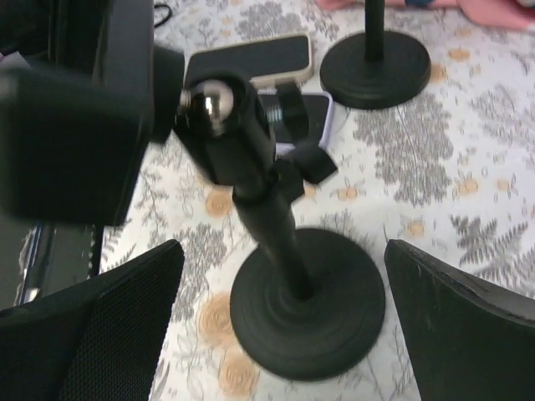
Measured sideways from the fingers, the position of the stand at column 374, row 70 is 89 mm to the right.
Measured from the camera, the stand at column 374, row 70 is 358 mm away.
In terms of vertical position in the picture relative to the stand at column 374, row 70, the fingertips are further down.
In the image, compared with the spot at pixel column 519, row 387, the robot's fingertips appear higher.
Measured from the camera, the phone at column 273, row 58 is 407 mm away.
